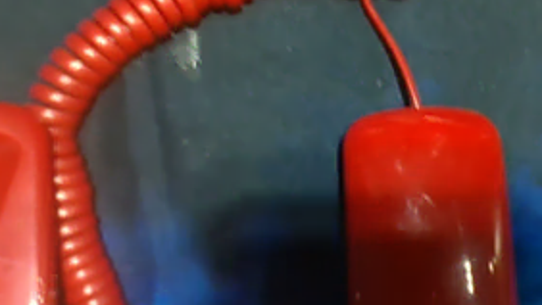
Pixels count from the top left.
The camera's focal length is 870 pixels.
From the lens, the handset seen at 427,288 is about 23.4cm away.
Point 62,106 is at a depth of 24.7cm.
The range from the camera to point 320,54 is 26.2cm.
